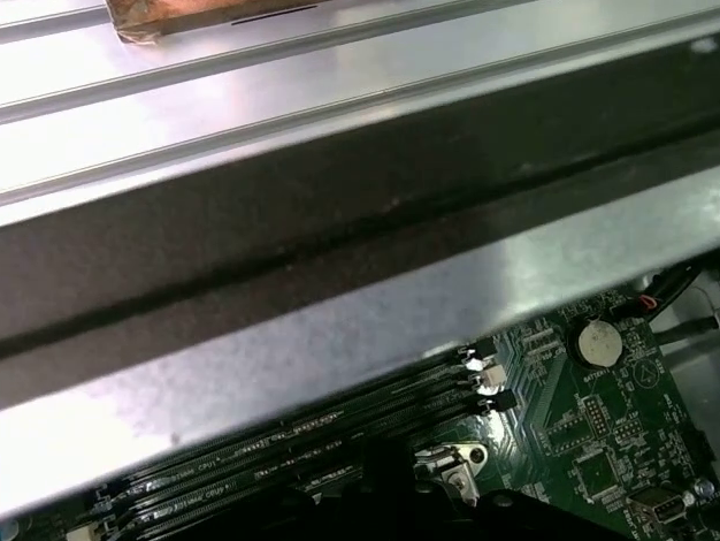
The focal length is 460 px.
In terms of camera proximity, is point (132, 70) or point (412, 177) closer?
point (412, 177)

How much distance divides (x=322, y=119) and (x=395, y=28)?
0.220ft

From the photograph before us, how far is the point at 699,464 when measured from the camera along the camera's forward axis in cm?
19.2

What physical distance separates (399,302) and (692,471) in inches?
8.91

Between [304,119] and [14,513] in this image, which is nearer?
[14,513]

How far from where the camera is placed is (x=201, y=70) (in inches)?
8.80

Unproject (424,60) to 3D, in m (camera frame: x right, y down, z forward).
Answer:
(0.034, -0.111, 0.241)

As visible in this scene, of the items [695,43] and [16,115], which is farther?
[16,115]

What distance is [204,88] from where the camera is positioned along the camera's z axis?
0.22 meters

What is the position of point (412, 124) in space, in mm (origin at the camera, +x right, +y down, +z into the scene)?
(4, -11, 36)

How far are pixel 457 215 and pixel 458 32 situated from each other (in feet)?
0.82

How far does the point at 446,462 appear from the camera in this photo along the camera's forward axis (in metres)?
0.17

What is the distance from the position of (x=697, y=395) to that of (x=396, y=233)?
246 millimetres

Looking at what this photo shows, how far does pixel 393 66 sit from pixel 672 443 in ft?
0.72

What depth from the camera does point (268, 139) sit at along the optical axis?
220 mm

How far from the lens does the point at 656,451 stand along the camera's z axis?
7.54 inches

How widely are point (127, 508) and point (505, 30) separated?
11.23 inches

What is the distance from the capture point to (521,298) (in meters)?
0.04

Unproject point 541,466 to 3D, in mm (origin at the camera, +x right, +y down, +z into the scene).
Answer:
(74, 80, 183)

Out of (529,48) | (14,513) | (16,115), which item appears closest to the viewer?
(14,513)

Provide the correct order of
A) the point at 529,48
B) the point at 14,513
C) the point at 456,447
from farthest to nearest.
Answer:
the point at 529,48, the point at 456,447, the point at 14,513

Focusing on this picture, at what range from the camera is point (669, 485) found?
0.19 m

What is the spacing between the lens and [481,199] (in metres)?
0.04
